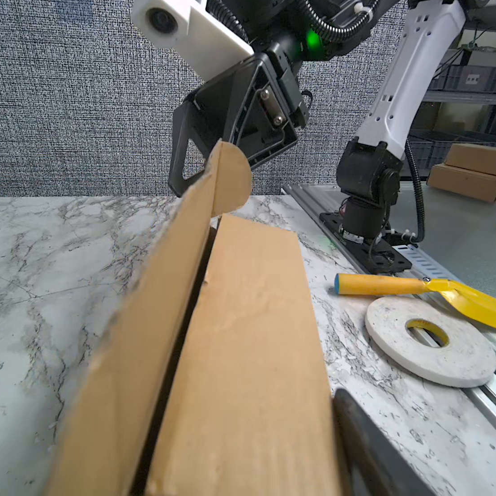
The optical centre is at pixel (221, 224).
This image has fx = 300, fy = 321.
### where's the white tape roll relative to the fingertips? xyz in millimeters, axes x right, y down, z forward
[215, 65, 192]

